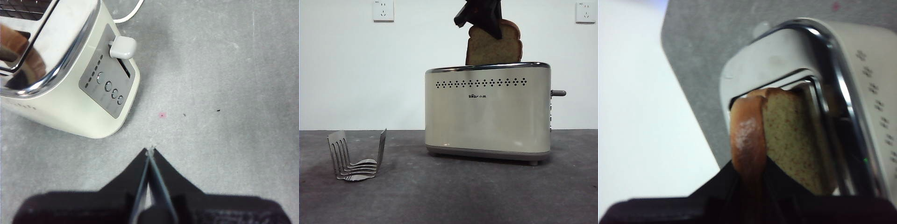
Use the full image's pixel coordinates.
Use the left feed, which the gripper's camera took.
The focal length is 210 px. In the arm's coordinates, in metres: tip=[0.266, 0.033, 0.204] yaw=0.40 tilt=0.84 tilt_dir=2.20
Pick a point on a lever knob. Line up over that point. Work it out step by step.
Lever knob: at (123, 47)
Where the gripper would land: (183, 185)
Gap right in the image ~ -0.048 m
Gap up in the image ~ 0.136 m
Image right, in the arm's axes = (cos(yaw), sin(yaw)) = (cos(0.40), sin(0.40)) = (0.921, 0.389)
Image up, in the arm's axes = (-sin(yaw), cos(yaw)) = (-0.389, 0.921)
Move = gap right * image right + gap up * image up = -0.048 * (0.921, 0.389) + 0.136 * (-0.389, 0.921) = (-0.097, 0.107) m
Target = tip + move = (0.266, 0.033) + (-0.097, 0.107) = (0.169, 0.140) m
Distance to move = sqrt((-0.097)**2 + 0.107**2) = 0.144 m
Lined up already (within 0.02 m)? 0.144 >= 0.02, so no
